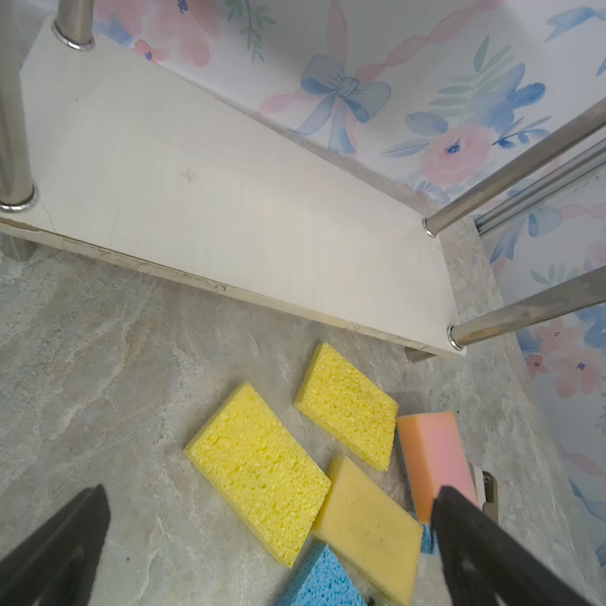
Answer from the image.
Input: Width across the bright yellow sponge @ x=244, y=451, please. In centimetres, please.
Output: 7.6
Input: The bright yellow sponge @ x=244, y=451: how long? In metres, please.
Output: 0.122
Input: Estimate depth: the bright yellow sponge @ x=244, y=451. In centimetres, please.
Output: 28.1
